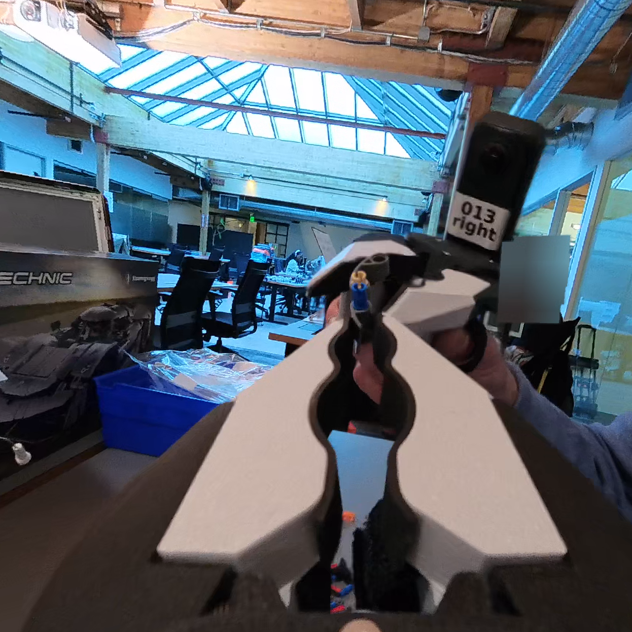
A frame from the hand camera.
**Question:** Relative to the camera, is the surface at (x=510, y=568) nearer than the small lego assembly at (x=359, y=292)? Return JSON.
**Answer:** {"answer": true}

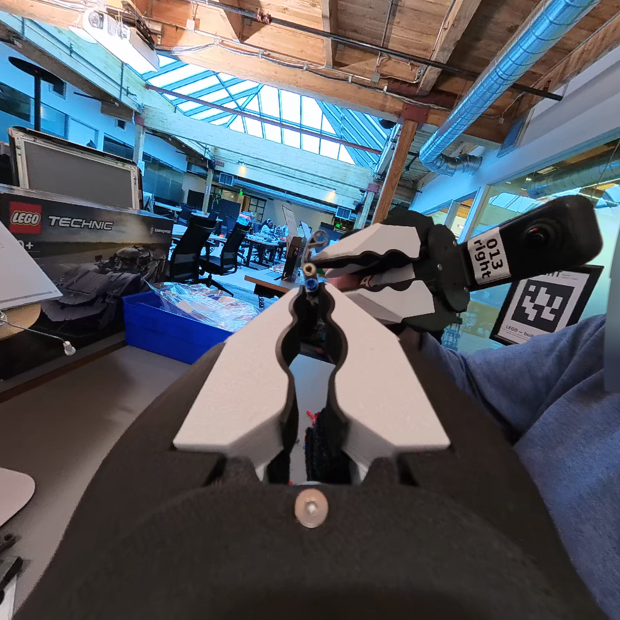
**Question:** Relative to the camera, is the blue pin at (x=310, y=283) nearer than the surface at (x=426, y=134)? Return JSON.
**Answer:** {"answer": true}

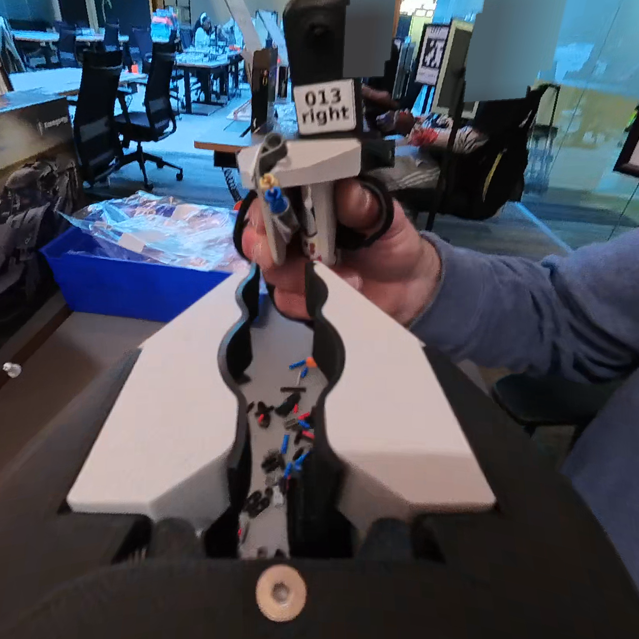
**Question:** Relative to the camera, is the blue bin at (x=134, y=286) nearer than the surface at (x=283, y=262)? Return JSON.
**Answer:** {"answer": false}

